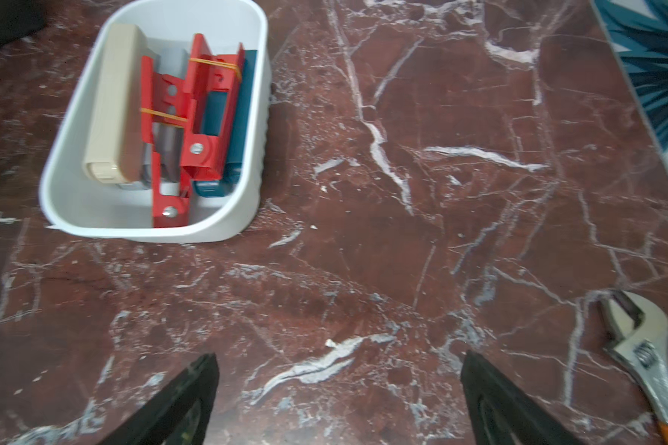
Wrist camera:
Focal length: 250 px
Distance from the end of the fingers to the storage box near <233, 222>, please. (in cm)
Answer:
15.4 cm
